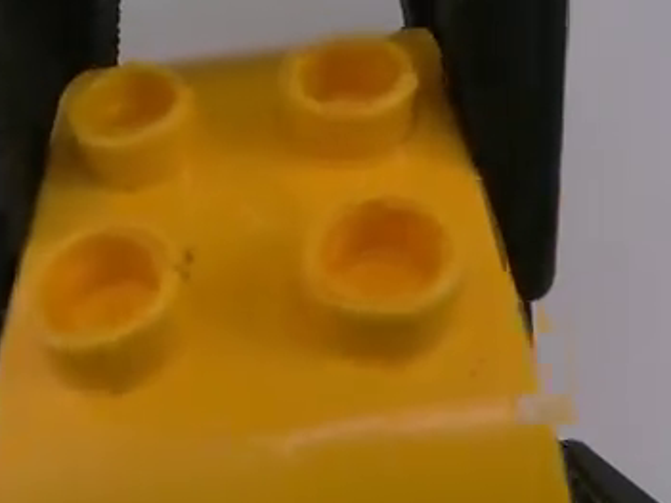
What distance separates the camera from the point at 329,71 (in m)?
0.06

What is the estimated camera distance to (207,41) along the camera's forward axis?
0.16m

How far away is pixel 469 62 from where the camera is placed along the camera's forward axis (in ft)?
0.17

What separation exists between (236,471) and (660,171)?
0.388ft

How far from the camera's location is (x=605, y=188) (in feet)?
0.44

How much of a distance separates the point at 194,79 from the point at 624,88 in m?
0.11

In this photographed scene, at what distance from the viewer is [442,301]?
0.05 m

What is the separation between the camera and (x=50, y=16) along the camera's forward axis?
0.07m

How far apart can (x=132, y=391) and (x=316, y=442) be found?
0.01 meters

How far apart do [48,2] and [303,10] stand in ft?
0.36

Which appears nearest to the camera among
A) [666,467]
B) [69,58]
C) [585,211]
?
[69,58]

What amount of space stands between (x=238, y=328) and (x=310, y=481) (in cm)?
1.1

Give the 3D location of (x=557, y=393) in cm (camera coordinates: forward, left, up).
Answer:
(11.1, -3.2, -2.1)

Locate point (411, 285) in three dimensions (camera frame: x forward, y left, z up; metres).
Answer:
(0.049, -0.005, -0.002)

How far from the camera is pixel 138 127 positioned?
6.1 cm

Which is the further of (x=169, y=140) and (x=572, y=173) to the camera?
(x=572, y=173)

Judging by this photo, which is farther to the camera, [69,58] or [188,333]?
[69,58]

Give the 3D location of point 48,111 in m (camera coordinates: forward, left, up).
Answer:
(0.062, 0.024, 0.012)

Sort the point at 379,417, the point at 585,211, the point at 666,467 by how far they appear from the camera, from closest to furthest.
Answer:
the point at 379,417 → the point at 666,467 → the point at 585,211

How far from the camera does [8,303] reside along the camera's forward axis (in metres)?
0.06

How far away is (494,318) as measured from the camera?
0.155ft

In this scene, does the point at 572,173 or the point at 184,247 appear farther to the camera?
the point at 572,173
